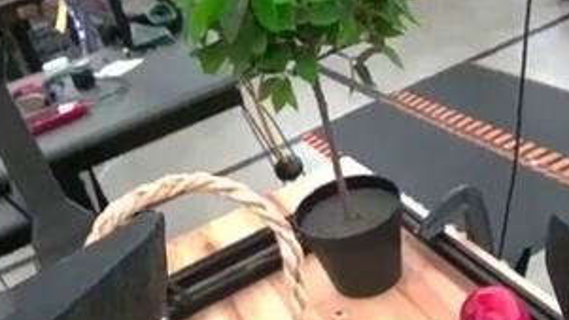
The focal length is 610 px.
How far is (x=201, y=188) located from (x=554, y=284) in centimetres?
25.3

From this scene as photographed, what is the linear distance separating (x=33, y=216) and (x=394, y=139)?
2.283 m

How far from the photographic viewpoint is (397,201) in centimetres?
67.0

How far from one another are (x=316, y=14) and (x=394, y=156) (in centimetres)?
223.0

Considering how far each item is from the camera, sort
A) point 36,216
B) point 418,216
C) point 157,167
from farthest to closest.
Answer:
point 157,167, point 418,216, point 36,216

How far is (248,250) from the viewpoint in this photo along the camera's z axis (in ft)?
2.651

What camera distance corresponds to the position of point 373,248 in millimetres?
649

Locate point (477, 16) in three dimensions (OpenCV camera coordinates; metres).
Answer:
(1.308, -0.975, 4.034)

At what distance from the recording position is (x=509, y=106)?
2.769m

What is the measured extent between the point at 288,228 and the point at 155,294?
0.825 ft

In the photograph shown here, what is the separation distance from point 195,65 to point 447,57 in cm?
263.9

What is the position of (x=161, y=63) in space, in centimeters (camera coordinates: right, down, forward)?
(-25.0, -19.8, 124.7)

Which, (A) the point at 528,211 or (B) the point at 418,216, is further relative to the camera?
(A) the point at 528,211

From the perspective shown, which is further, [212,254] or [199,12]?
[212,254]

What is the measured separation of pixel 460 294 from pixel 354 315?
116 millimetres

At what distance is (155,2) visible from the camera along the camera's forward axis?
4.669 feet

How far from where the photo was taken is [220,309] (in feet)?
2.442

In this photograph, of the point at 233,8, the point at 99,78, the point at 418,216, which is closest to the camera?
the point at 233,8

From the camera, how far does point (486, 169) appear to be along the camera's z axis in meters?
2.359

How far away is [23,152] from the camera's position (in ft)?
2.173

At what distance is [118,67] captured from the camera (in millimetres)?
1300

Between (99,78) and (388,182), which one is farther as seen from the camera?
(99,78)

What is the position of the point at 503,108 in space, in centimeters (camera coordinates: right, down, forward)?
(101.3, -23.6, 276.2)
